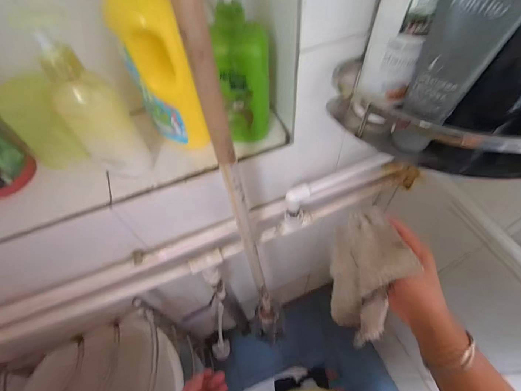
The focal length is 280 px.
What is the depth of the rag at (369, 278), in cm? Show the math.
Endpoints: (374, 206), (374, 341)
True size ≈ 18.1 cm
Size in pixels = 341 - 206 = 135 px
Distance from the camera = focal length * true size / size in pixels = 280 * 18.1 / 135 = 37.5 cm
